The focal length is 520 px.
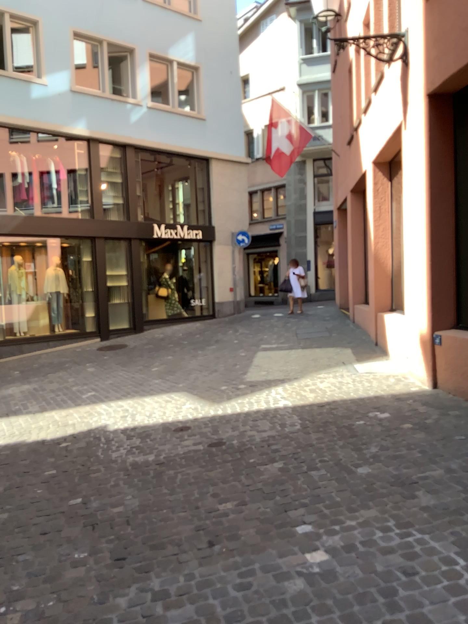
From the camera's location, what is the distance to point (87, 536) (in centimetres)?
316

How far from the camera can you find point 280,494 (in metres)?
3.44

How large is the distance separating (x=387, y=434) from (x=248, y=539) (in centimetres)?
194

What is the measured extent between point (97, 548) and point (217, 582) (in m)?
0.86

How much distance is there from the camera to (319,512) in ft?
10.3

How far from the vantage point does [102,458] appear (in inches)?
182

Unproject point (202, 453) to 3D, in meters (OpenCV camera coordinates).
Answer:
(-0.28, 1.23, 4.44)

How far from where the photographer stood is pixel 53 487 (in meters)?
4.07

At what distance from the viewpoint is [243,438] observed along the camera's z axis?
469cm

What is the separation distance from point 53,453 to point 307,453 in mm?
2444

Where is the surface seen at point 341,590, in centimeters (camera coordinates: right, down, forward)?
(48, 126, 234)

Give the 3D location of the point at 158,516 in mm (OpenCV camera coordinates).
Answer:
(-490, 1324, 3320)

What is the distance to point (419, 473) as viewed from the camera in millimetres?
3541

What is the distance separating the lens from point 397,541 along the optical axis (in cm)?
269

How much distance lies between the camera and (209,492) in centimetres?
362
